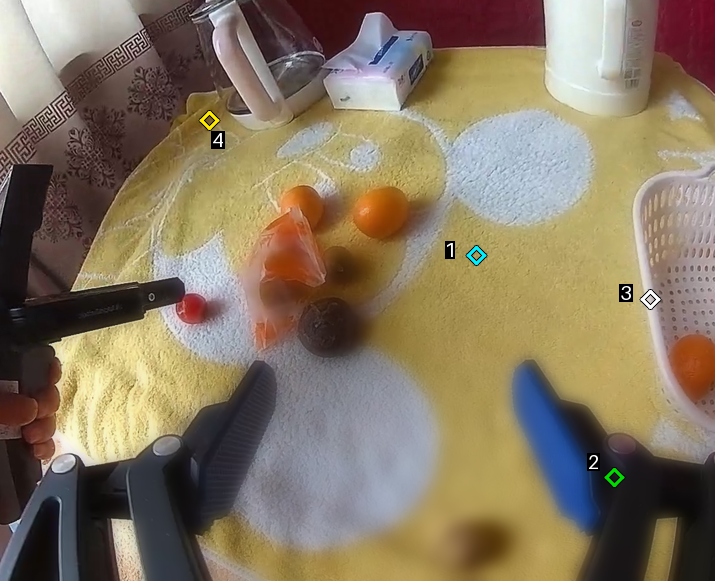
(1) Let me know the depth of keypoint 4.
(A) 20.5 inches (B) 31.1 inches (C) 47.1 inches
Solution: (A) 20.5 inches
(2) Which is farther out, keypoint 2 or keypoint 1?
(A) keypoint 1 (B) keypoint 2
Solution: (A) keypoint 1
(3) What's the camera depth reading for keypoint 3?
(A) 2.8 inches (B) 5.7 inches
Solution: (B) 5.7 inches
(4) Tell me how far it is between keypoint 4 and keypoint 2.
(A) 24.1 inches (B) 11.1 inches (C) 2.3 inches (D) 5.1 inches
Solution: (A) 24.1 inches
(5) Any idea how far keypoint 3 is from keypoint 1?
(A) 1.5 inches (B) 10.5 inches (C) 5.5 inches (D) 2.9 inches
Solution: (C) 5.5 inches
